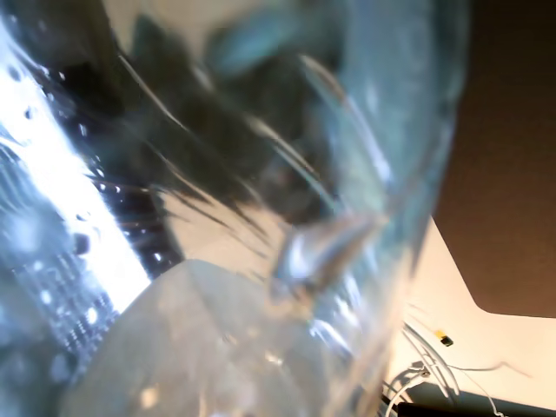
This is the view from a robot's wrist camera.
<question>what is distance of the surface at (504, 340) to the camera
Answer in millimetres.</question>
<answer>around 216 millimetres</answer>
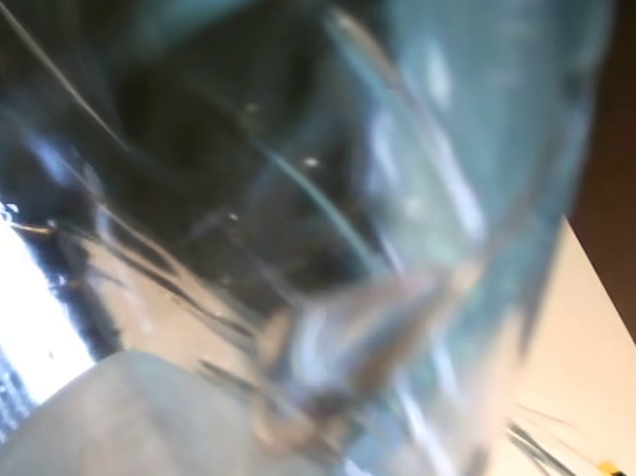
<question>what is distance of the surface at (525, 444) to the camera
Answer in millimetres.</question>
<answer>around 292 millimetres</answer>
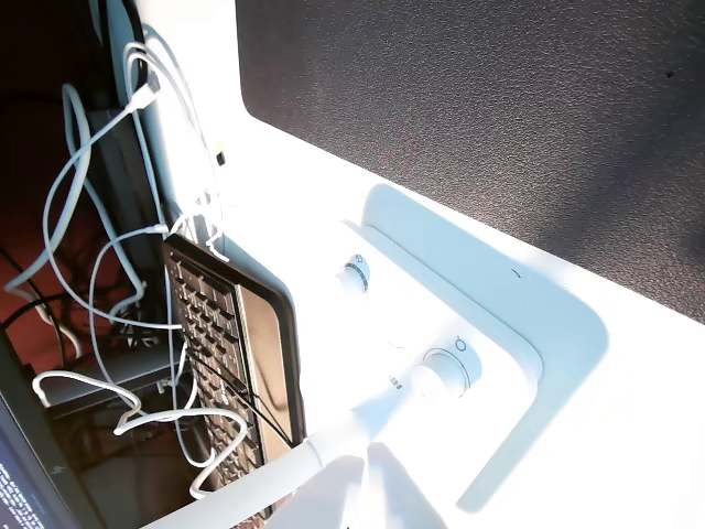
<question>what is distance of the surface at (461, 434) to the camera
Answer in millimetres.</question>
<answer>around 113 millimetres</answer>
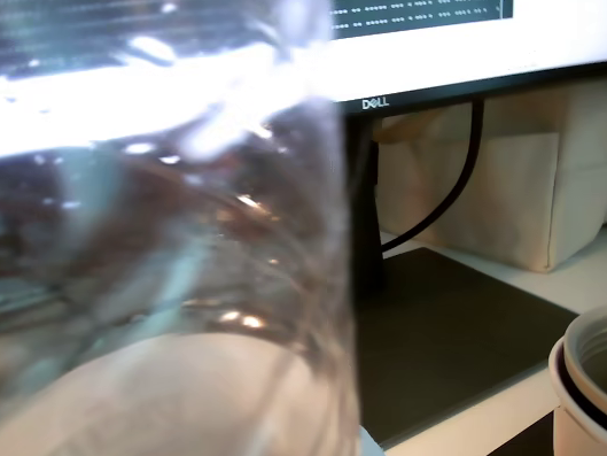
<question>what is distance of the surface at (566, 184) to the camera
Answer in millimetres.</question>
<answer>around 306 millimetres</answer>
